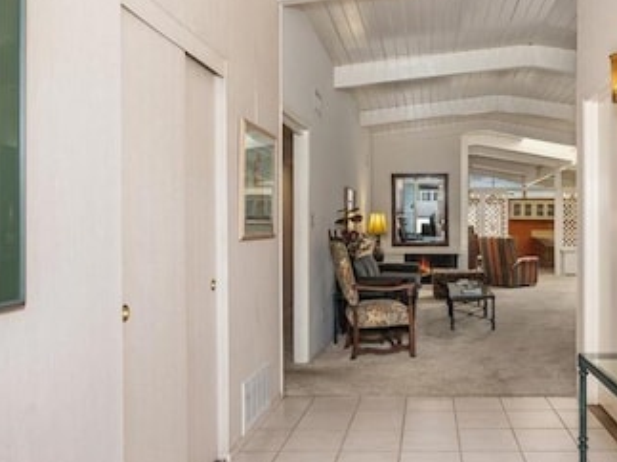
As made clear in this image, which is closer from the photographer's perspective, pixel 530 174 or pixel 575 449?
pixel 575 449

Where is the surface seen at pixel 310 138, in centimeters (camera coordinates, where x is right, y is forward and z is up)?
(5, 536, 81)

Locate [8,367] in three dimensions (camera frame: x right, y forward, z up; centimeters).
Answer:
(-69, 158, -33)

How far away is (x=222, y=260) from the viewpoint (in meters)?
3.16

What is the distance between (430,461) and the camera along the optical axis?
2934mm

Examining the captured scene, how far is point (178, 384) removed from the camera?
258 cm

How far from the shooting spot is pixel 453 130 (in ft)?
33.1

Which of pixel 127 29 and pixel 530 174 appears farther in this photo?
pixel 530 174

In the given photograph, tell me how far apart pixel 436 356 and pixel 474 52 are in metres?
3.13

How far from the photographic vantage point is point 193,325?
287cm

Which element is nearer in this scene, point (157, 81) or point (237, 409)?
point (157, 81)

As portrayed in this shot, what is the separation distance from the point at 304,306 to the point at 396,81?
111 inches

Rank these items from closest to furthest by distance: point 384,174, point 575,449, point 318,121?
point 575,449, point 318,121, point 384,174

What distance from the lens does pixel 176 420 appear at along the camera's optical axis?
2545 millimetres

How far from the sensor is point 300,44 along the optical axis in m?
4.91

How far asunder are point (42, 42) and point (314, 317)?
13.0ft

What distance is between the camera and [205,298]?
3007mm

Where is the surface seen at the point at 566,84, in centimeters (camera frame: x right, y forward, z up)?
(320, 698, 182)

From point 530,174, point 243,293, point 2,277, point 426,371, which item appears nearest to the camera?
point 2,277

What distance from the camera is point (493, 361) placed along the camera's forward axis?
5.05 metres

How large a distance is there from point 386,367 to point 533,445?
1.99 metres

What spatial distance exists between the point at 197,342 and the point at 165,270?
0.57 m

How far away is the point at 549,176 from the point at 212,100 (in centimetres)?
1306
